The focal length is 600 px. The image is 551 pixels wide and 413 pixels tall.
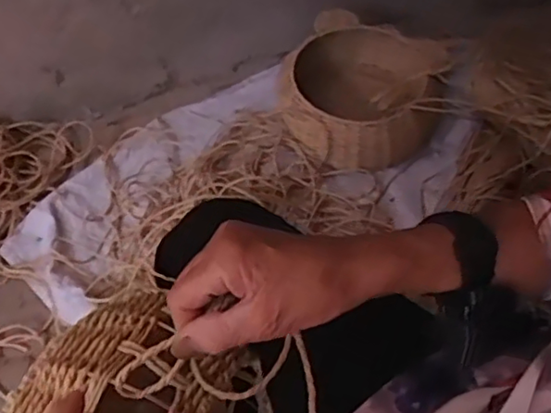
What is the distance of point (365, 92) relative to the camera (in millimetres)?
1392

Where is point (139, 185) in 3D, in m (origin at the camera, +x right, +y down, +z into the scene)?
(-0.264, -0.040, 1.163)

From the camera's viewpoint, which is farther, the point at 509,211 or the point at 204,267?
the point at 509,211

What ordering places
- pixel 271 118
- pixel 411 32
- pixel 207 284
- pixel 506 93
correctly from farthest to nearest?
pixel 411 32 → pixel 271 118 → pixel 506 93 → pixel 207 284

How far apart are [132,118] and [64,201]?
294mm

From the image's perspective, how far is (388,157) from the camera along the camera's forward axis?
1212 millimetres

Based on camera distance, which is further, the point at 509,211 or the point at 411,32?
the point at 411,32

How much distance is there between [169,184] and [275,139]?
23.0 centimetres

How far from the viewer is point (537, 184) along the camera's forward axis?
106.8 cm

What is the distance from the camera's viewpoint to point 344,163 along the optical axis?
120.1 centimetres

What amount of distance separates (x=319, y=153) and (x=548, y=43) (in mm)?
672

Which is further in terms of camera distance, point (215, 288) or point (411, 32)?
point (411, 32)

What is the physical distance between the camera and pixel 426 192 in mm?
1145

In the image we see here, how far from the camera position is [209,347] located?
34.5 centimetres

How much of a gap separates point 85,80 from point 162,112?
0.661 ft

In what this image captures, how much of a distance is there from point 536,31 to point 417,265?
1255 millimetres

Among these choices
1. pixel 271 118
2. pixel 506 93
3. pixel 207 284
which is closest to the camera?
pixel 207 284

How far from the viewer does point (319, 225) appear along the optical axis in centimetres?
112.2

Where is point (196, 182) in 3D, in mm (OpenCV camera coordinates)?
(-150, -45, 1146)

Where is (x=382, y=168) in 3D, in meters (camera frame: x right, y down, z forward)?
(0.218, -0.078, 1.227)

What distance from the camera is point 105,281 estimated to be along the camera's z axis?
1.064 metres

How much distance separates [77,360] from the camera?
0.407 metres

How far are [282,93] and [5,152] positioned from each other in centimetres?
57.0
